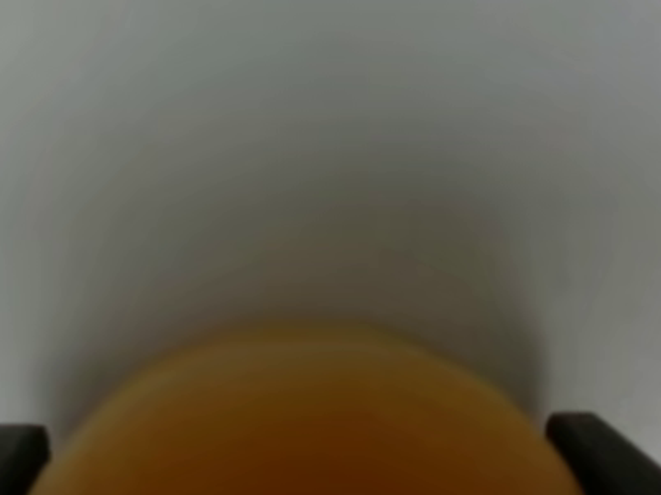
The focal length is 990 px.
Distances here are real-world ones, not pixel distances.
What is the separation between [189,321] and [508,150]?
46 mm

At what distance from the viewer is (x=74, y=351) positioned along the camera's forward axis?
0.425 feet

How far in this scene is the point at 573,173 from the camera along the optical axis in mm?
127

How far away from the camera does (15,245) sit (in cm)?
12.4

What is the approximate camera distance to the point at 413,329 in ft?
0.44

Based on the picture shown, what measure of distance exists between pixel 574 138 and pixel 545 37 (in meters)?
0.01

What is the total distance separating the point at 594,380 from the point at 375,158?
0.143 feet

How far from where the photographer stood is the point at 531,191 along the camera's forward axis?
12.8 centimetres

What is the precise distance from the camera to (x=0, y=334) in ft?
0.42

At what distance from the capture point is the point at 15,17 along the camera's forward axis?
0.12m

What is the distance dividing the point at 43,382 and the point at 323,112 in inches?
2.03

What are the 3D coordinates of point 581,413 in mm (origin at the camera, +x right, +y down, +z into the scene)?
(33, 22, 135)

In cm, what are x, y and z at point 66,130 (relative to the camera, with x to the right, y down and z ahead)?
(-3.2, -1.4, 12.0)

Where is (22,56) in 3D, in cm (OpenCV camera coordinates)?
(-3.7, -2.3, 11.6)

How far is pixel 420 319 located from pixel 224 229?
0.03 metres

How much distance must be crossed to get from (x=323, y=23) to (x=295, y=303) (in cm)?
3.6

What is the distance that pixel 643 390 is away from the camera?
0.455 ft

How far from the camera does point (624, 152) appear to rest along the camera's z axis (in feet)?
0.42
